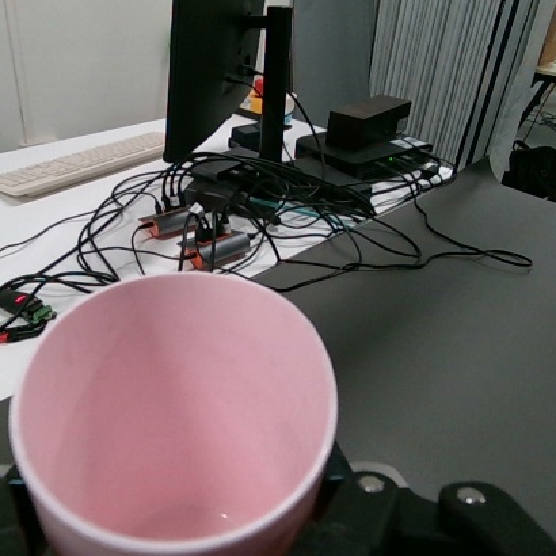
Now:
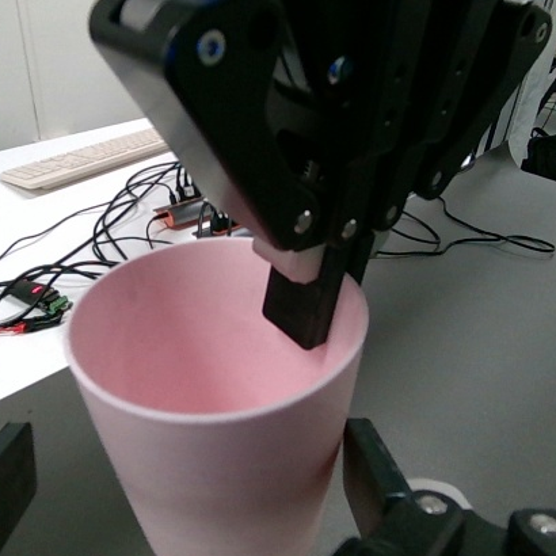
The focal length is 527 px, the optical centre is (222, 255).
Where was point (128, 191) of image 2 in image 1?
[113, 200]
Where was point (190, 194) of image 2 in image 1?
[176, 204]
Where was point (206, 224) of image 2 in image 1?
[191, 234]
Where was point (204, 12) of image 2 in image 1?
moved
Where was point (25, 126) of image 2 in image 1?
[11, 131]
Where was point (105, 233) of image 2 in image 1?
[90, 242]
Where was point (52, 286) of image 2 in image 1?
[35, 296]
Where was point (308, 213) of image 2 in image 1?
moved
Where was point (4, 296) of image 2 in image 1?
out of view
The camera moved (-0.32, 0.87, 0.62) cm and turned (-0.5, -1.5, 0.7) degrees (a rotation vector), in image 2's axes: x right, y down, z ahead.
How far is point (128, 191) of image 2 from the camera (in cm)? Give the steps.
Match in image 1: (113, 200)
Lens distortion: small
Without the rotation = (113, 200) rotated by (0.5, 1.5, -0.7) degrees = (127, 197)
Shift in y = 197 − 191 = 6 px, too small to triangulate
Depth ≈ 96.2 cm
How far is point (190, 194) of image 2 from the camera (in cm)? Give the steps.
Match in image 1: (176, 204)
Lens distortion: small
Without the rotation = (176, 204) rotated by (0.5, 1.5, -0.7) degrees = (189, 200)
Shift in y = 200 − 194 = 6 px, too small to triangulate
Depth ≈ 87.4 cm
